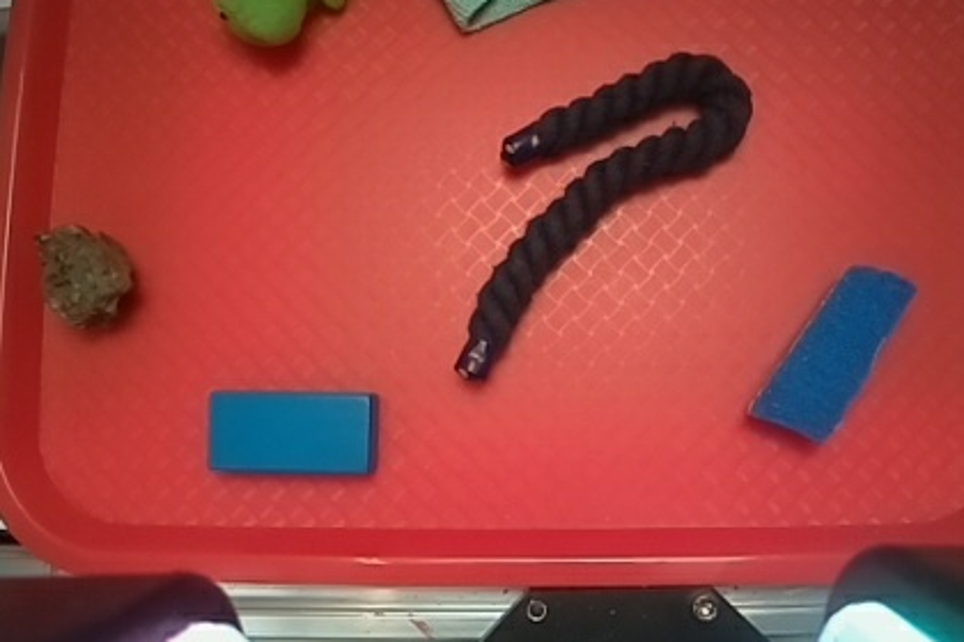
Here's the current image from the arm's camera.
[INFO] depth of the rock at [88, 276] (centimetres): 28.8
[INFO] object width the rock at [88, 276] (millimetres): 33
